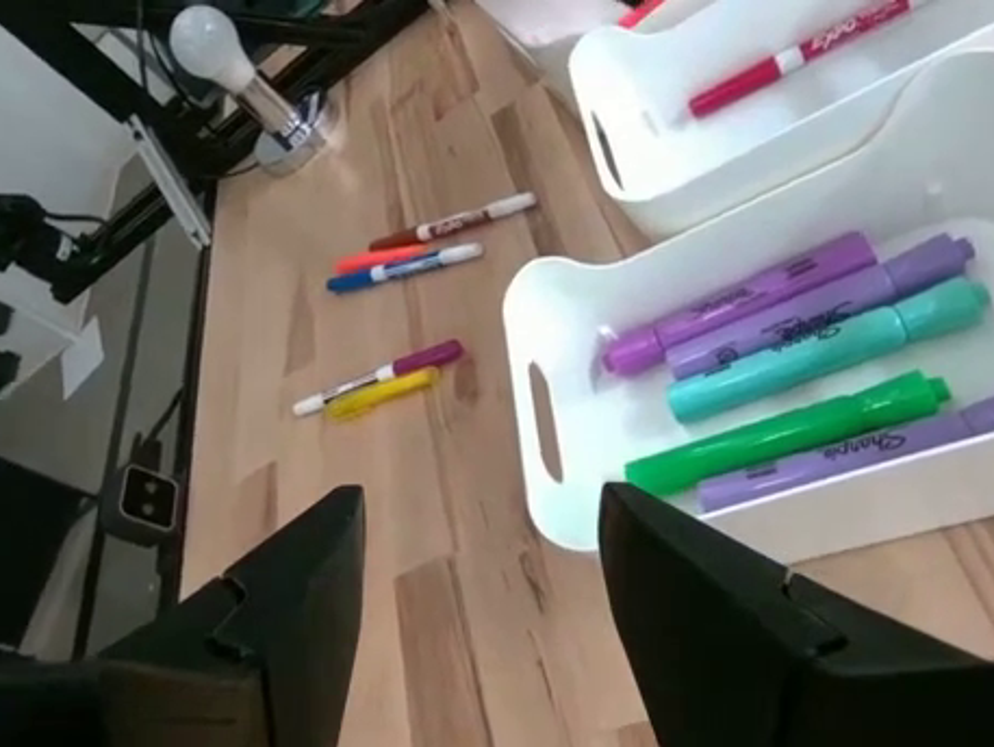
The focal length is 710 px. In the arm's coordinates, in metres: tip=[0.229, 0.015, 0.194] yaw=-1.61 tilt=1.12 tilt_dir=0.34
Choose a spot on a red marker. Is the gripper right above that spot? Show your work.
Red marker: pixel (780, 66)
Spot straight below the gripper: (816, 726)
Error right in the image ~ 0.082 m, after correcting for the viewing angle (in raw pixels, the point is left of the landing spot)
Error up in the image ~ 0.306 m
Image right, in the arm's axes = (cos(yaw), sin(yaw)) = (cos(-1.61), sin(-1.61)) = (-0.039, -0.999)
Image up, in the arm's axes = (-sin(yaw), cos(yaw)) = (0.999, -0.039)
Move = error right * image right + error up * image up = 0.082 * (-0.039, -0.999) + 0.306 * (0.999, -0.039) = (0.302, -0.094) m
Target = tip + move = (0.229, 0.015) + (0.302, -0.094) = (0.531, -0.079) m
Distance to move = sqrt(0.302**2 + (-0.094)**2) = 0.316 m
Lined up (within 0.02 m)? 0.316 >= 0.02, so no
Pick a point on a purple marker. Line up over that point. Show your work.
Purple marker: pixel (934, 261)
Spot straight below the gripper: (816, 726)
Error right in the image ~ 0.094 m
Error up in the image ~ 0.151 m
Image right, in the arm's axes = (cos(yaw), sin(yaw)) = (cos(-1.61), sin(-1.61)) = (-0.039, -0.999)
Image up, in the arm's axes = (-sin(yaw), cos(yaw)) = (0.999, -0.039)
Move = error right * image right + error up * image up = 0.094 * (-0.039, -0.999) + 0.151 * (0.999, -0.039) = (0.147, -0.100) m
Target = tip + move = (0.229, 0.015) + (0.147, -0.100) = (0.376, -0.085) m
Distance to move = sqrt(0.147**2 + (-0.100)**2) = 0.178 m
Lined up before the move (within 0.02 m)? 0.178 >= 0.02, so no
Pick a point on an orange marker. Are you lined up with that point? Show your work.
Orange marker: pixel (359, 261)
Spot straight below the gripper: (816, 726)
Error right in the image ~ -0.207 m
Error up in the image ~ 0.336 m
Image right, in the arm's axes = (cos(yaw), sin(yaw)) = (cos(-1.61), sin(-1.61)) = (-0.039, -0.999)
Image up, in the arm's axes = (-sin(yaw), cos(yaw)) = (0.999, -0.039)
Move = error right * image right + error up * image up = -0.207 * (-0.039, -0.999) + 0.336 * (0.999, -0.039) = (0.344, 0.194) m
Target = tip + move = (0.229, 0.015) + (0.344, 0.194) = (0.573, 0.209) m
Distance to move = sqrt(0.344**2 + 0.194**2) = 0.395 m
Lined up (within 0.02 m)? 0.395 >= 0.02, so no
